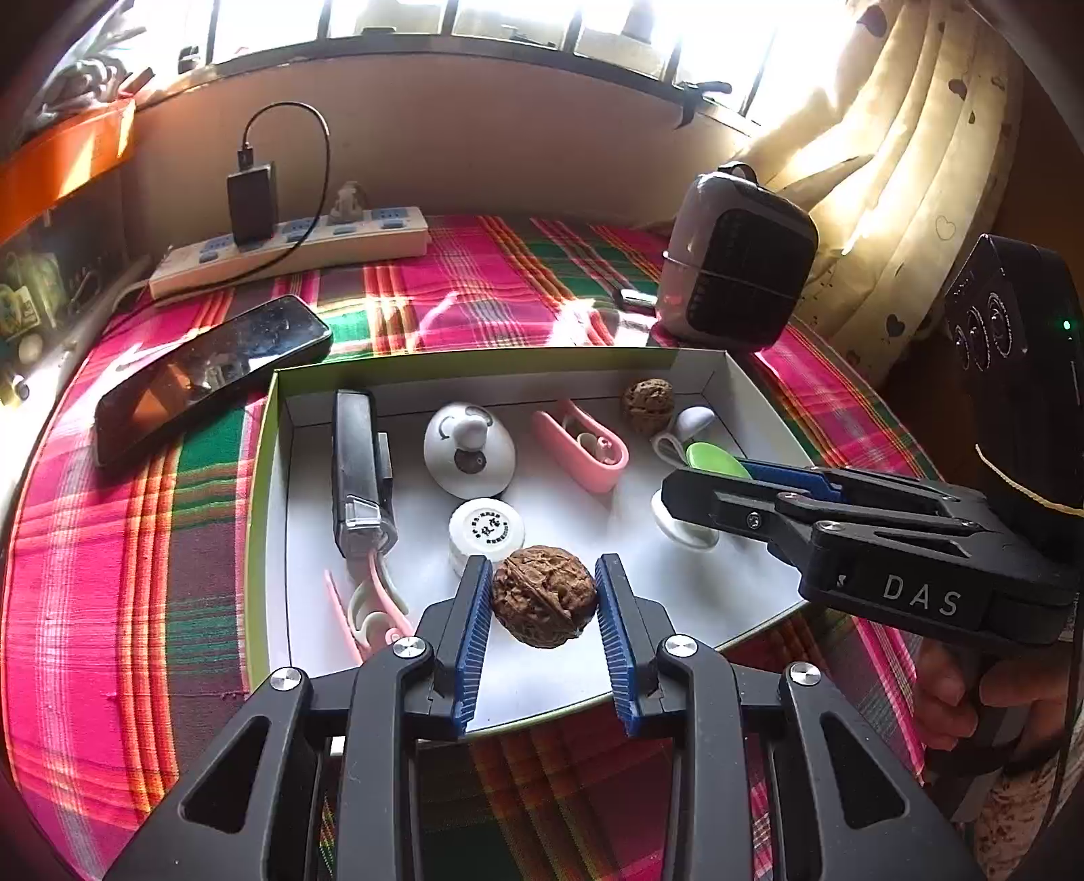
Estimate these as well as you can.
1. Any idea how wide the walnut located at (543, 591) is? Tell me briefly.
The walnut located at (543, 591): about 2.7 cm.
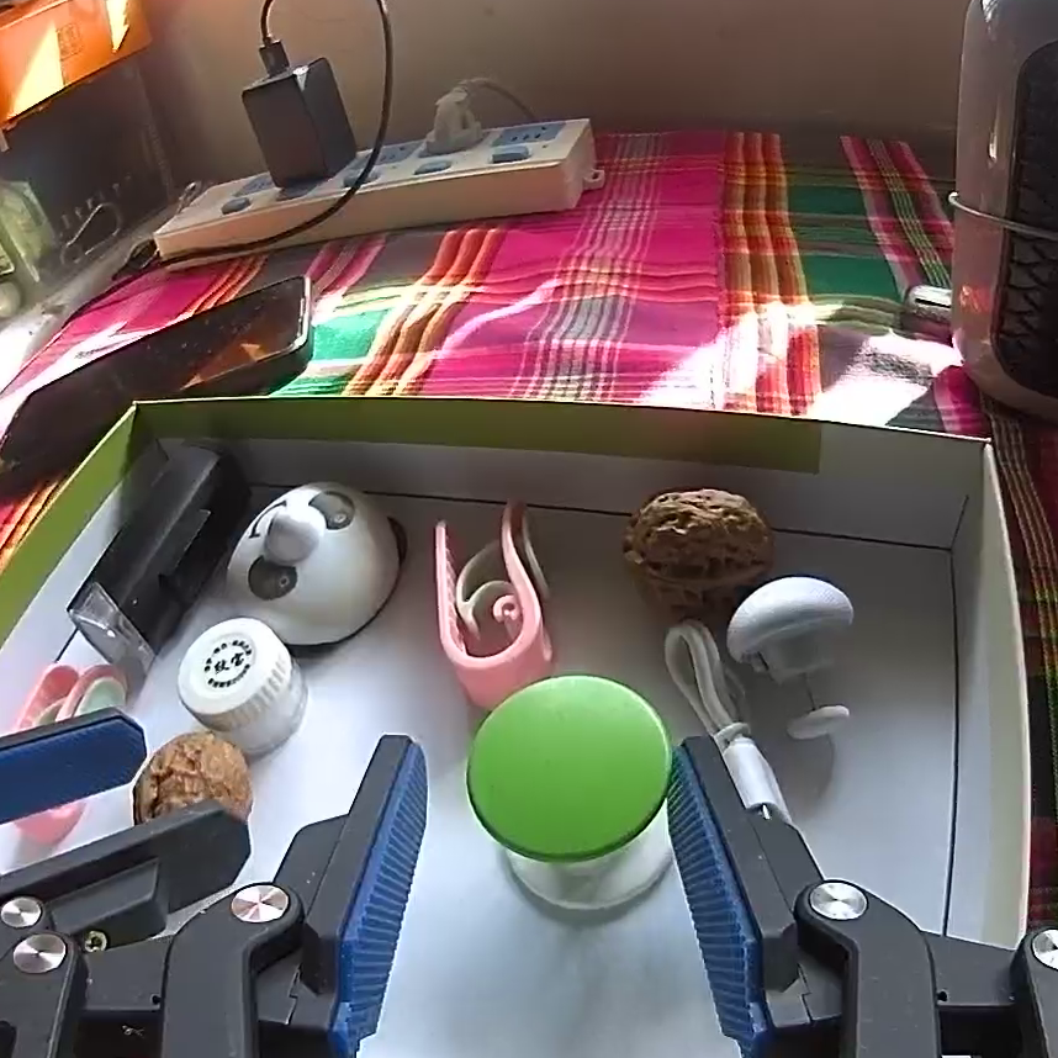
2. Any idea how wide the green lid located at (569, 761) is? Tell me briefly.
The green lid located at (569, 761): about 3.0 cm.
